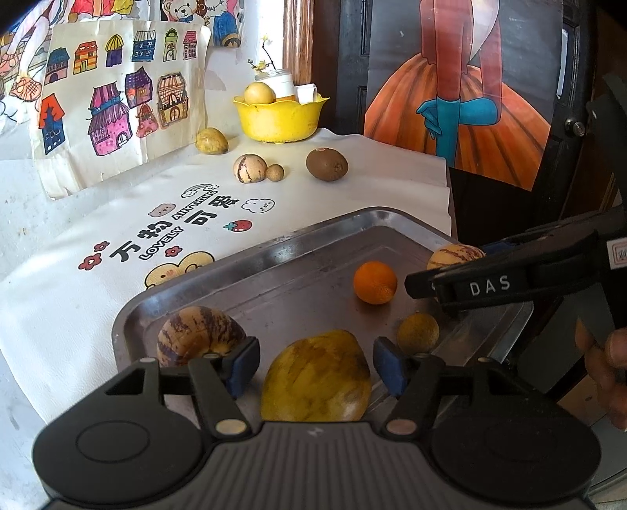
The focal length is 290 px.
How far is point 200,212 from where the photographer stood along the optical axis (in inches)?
13.41

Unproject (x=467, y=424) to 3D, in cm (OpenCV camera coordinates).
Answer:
(3.6, 3.6, 5.6)

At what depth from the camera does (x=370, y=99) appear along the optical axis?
782 millimetres

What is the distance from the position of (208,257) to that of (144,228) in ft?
0.39

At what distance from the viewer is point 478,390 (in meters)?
0.07

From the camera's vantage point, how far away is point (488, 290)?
0.390 feet

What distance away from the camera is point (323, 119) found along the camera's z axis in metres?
0.78

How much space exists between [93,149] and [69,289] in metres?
0.23

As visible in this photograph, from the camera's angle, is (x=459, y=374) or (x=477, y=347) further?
(x=477, y=347)

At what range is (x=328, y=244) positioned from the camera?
284 mm

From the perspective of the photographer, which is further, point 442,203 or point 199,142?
point 199,142

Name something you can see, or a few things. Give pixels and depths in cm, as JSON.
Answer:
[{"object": "dull yellow-green round fruit", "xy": [417, 334], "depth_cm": 17.5}, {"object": "yellow-brown mottled mango", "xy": [316, 379], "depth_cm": 10.9}, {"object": "steel tray", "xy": [298, 251], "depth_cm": 26.8}, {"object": "white printed cloth", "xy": [118, 220], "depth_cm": 32.6}, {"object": "yellow plastic bowl", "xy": [280, 120], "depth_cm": 52.7}, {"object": "small orange citrus", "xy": [375, 283], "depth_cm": 21.1}]

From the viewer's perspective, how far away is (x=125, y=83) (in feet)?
1.01

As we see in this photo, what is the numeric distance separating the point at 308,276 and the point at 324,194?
180 millimetres

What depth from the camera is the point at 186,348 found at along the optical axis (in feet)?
0.45

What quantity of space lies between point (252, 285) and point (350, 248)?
4.04 inches

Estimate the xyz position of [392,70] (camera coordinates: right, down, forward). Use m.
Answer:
(0.228, -0.608, 0.700)

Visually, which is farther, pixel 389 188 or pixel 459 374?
pixel 389 188
